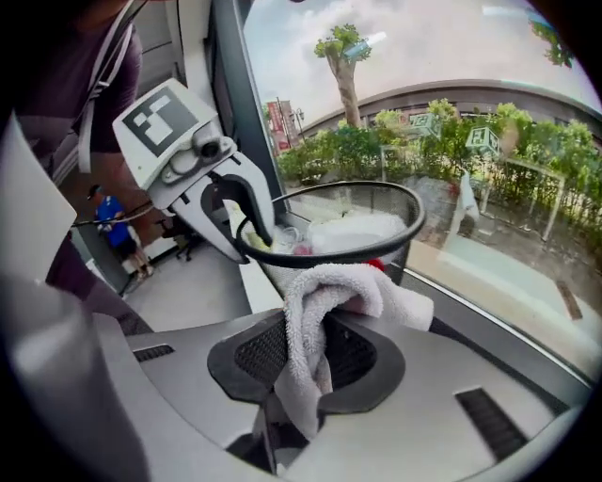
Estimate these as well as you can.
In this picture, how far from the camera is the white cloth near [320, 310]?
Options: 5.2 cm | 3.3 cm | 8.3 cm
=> 8.3 cm
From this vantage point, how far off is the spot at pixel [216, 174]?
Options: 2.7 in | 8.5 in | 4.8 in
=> 4.8 in
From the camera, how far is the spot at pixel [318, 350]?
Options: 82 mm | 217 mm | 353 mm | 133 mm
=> 82 mm
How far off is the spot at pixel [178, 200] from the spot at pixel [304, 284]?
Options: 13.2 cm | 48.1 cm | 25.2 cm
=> 13.2 cm
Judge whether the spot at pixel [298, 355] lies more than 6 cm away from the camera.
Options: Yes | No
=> Yes
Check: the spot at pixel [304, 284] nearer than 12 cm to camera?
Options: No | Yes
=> Yes
